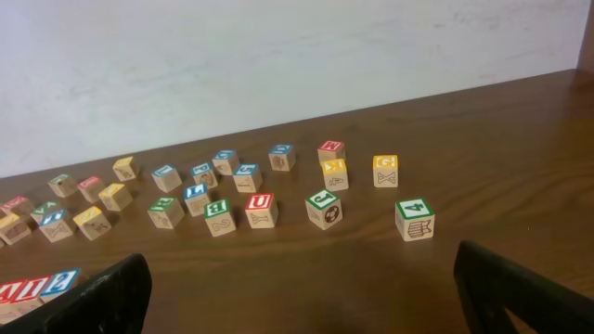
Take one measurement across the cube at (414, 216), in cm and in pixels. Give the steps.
Actual size: about 4.1 cm
Opposite edges: (412, 199), (418, 239)
Size in the image = sqrt((418 - 412)^2 + (239 - 199)^2) = 40 px
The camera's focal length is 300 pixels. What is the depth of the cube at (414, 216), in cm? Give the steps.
Depth = focal length * actual size / size in the image = 300 * 4.1 / 40 = 30.8 cm
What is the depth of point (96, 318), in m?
0.07
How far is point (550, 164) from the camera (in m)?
0.37
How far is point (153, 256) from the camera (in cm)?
36.1
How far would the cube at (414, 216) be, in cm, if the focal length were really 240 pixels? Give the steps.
Depth = focal length * actual size / size in the image = 240 * 4.1 / 40 = 24.6 cm
